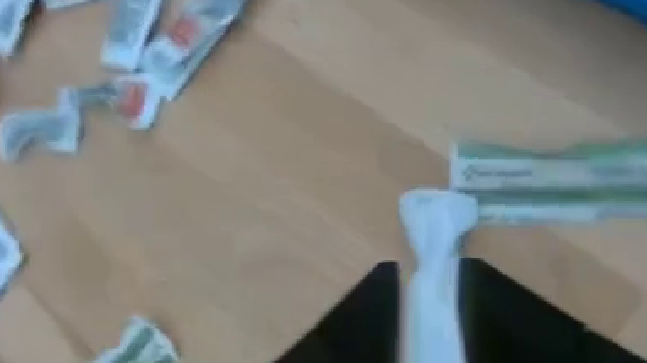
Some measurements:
Laterally, the green-marked strip lies away from the gripper tips by 67 mm right.
The distance separating the long white packet from the fingertips is 121 mm.
The gripper's remaining advance to be level with the green-marked strip is 103 mm.
